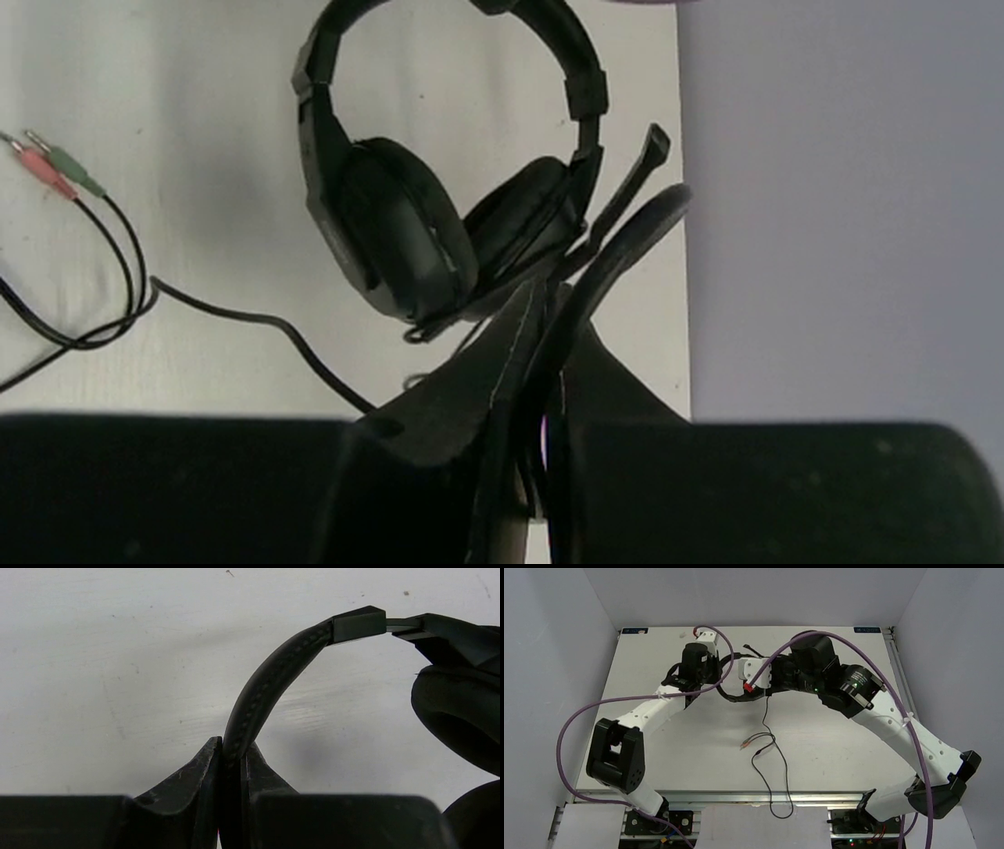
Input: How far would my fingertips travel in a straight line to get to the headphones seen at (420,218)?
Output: 0.166 m
